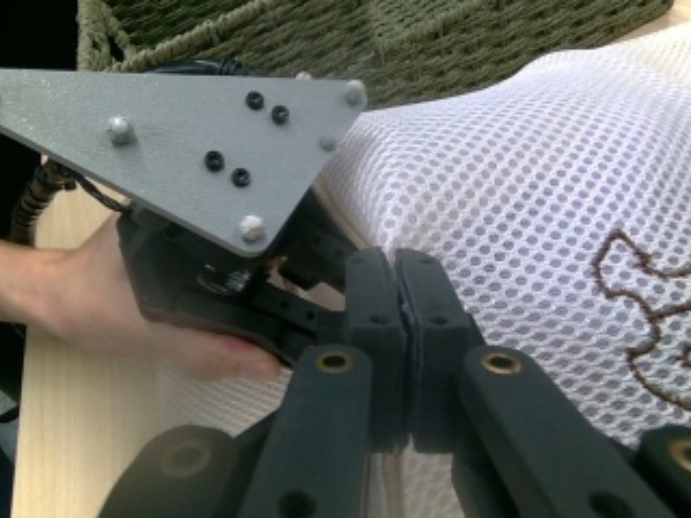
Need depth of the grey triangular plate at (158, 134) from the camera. 106 mm, roughly.
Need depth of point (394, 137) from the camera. 147 mm, roughly.
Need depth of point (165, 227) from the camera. 149 mm, roughly.
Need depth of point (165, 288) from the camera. 149 mm, roughly.
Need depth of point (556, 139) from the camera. 133 mm, roughly.
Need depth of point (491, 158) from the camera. 130 mm, roughly.
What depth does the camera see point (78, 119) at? 100 mm.
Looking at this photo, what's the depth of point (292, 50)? About 249 mm from the camera.
